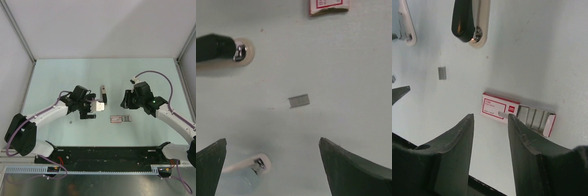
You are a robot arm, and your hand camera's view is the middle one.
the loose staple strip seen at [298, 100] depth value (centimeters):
21.2
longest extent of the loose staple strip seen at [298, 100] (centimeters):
2.6
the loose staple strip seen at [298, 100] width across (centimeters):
1.4
